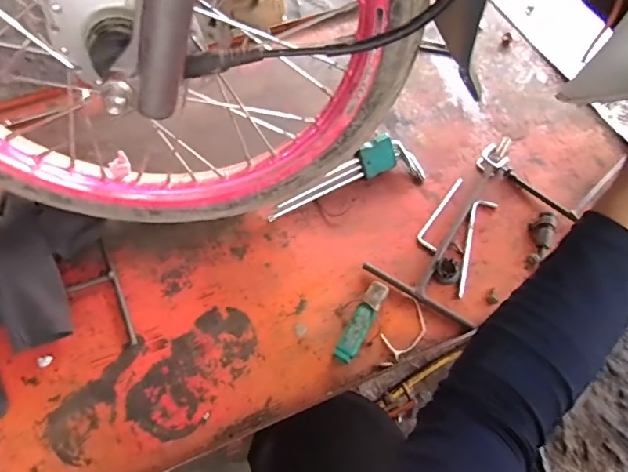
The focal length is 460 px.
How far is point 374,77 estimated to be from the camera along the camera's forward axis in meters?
0.45

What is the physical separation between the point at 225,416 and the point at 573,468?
721mm

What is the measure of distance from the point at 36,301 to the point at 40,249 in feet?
0.20

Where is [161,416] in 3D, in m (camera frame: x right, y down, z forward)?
(-0.167, 0.198, 0.506)

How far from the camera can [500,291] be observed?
1.856ft

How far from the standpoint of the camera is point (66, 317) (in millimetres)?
527

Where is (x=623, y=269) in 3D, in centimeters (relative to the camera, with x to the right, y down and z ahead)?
(23.9, 2.6, 35.6)

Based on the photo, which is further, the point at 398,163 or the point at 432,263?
the point at 398,163

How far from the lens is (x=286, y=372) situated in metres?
0.53

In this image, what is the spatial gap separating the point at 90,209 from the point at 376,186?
1.228 ft

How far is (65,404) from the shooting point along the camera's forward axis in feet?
1.67

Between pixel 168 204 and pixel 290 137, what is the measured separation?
0.585ft

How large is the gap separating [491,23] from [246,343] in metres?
0.69

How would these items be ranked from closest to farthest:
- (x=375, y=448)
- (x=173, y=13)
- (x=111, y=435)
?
1. (x=173, y=13)
2. (x=111, y=435)
3. (x=375, y=448)

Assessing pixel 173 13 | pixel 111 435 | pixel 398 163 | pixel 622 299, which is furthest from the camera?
pixel 398 163

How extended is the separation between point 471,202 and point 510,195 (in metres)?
0.05

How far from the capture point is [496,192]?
645 millimetres

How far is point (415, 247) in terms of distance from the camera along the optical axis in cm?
59.9

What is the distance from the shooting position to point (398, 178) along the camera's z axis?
655 mm

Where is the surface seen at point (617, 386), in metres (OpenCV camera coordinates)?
(0.602, 0.299, 0.916)

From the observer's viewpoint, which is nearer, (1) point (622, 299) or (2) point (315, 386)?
(1) point (622, 299)

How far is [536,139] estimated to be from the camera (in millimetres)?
686

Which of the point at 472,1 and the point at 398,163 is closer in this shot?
the point at 472,1
